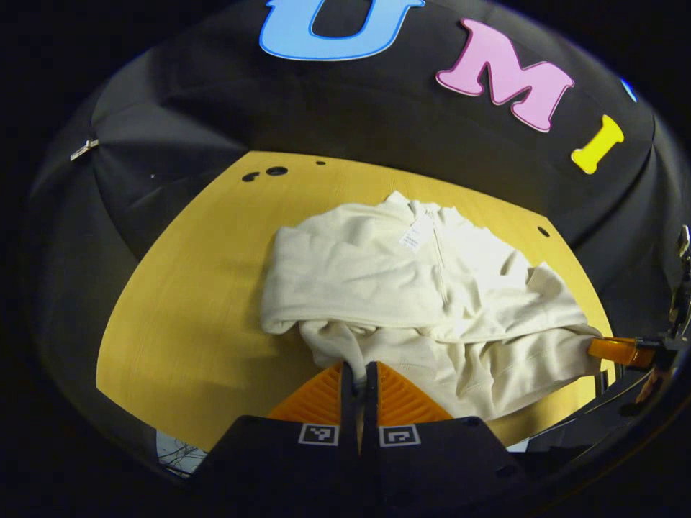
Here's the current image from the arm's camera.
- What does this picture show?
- A gripper with orange fingers is working with a cream garment on a yellow wooden table, with black fabric behind it.
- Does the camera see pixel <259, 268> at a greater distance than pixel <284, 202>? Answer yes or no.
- No.
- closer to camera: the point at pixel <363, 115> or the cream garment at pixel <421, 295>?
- The cream garment.
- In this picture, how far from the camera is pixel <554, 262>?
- 45.7 cm.
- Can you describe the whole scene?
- A cream garment with one part folded over lies on a light wooden tabletop, seen through a wide-angle lens. A black and orange gripper reaches in from the bottom, and another orange-tipped gripper is at the right edge of the garment. Dark fabric surrounds the table, with large colourful letters fixed to it.
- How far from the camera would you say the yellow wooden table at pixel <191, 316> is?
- 26.4 cm.
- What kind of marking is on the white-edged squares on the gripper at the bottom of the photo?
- Black and white tag patterns
